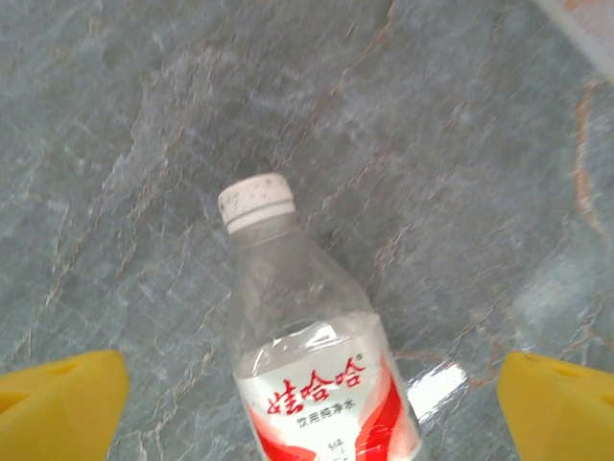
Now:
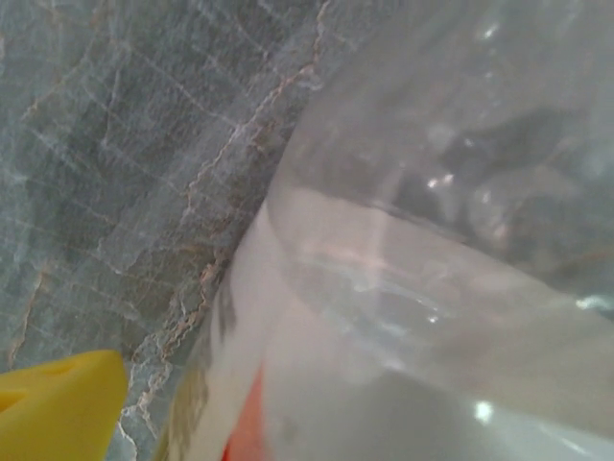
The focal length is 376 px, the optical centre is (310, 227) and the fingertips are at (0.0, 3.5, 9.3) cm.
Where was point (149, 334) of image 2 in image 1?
[169, 388]
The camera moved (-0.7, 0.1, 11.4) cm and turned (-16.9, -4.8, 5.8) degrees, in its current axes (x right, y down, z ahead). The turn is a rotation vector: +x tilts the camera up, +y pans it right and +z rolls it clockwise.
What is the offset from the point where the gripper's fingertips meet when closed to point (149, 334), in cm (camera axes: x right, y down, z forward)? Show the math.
Same point in image 1: (169, 388)
Lens distortion: small
Without the rotation = (169, 388) rotated by (16.9, 4.8, -5.8) degrees = (223, 276)
Shift in x = 223 - 149 = 74 px
Pixels from centre = 223 - 310 = -87 px
Depth = (focal length · move right - pixels from centre · move ahead) / shift = (376 · (-0.7) - (-87) · 11.4) / 74 = (-263.2 - (-991.8)) / 74 = 728.6 / 74 = 9.8 cm
Right of the camera = (x - centre x) · depth / focal length = (149 - 310) · 9.8 / 376 = -4.2 cm
Down from the camera = (y - centre y) · depth / focal length = (334 - 227) · 9.8 / 376 = 2.8 cm
From the fingertips = (right, down, depth) - fingertips = (-4.2, 2.8, 9.8) - (0.0, 3.5, 9.3) = (-4.2, -0.7, 0.5) cm
Between the fingers? maybe
